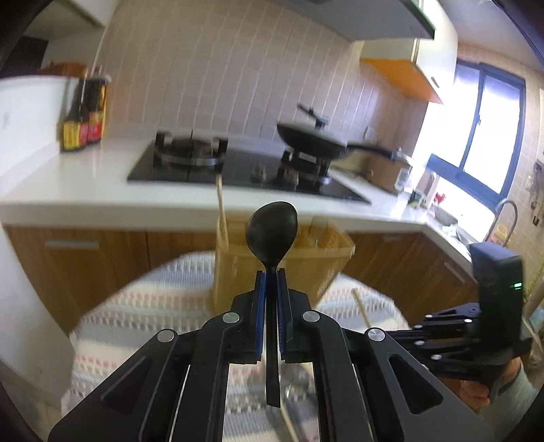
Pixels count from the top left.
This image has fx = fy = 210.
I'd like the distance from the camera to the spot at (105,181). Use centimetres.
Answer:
31.6 centimetres.
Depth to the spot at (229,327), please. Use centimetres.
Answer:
7.1 centimetres.
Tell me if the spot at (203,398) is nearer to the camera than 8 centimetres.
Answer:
Yes.
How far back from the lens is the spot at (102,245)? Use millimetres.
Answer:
305 millimetres.
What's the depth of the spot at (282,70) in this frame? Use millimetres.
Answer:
752 millimetres.
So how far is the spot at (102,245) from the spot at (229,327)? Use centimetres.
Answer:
38.9 centimetres.
